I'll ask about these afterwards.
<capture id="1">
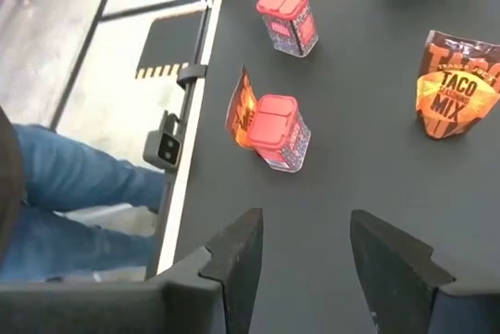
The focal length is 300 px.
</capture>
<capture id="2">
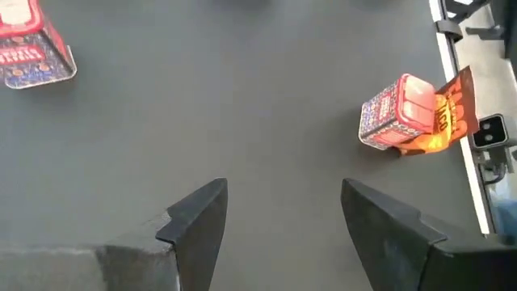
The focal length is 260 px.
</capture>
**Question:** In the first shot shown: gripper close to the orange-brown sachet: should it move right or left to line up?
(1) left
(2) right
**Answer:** 2

